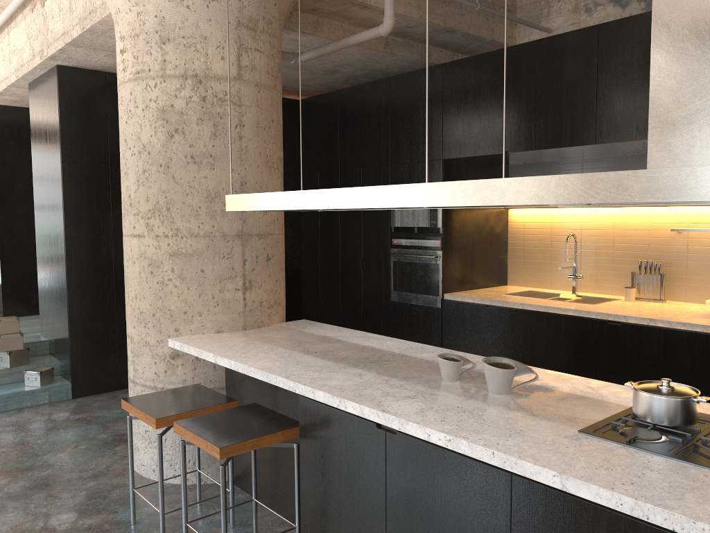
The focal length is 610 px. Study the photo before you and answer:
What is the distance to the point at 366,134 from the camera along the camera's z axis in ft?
20.6

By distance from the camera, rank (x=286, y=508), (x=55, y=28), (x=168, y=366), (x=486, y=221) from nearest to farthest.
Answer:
(x=286, y=508) < (x=168, y=366) < (x=55, y=28) < (x=486, y=221)

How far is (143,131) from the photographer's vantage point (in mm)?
3733

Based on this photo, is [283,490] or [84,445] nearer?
[283,490]

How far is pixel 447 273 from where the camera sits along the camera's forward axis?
5.68 meters

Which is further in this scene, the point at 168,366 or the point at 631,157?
the point at 631,157

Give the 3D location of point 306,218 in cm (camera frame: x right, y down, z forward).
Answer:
(-56, -56, 715)

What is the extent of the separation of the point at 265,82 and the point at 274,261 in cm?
115

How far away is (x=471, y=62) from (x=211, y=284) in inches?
119

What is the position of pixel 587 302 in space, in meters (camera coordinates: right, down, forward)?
(2.05, 0.31, 5.41)

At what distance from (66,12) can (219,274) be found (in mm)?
2603

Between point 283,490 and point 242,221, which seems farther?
point 242,221

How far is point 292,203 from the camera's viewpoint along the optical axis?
299 centimetres

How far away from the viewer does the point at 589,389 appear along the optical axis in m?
2.53

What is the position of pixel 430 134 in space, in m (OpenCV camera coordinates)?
(0.70, -1.21, 5.63)

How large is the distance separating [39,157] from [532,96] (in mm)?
4644

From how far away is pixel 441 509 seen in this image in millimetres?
2059

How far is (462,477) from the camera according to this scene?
1982 mm

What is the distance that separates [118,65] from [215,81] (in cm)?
72

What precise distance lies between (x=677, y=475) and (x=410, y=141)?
177 inches

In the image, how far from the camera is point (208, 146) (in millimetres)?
3710

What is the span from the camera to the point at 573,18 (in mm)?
5608

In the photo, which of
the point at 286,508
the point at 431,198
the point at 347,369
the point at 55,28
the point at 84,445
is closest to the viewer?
the point at 431,198
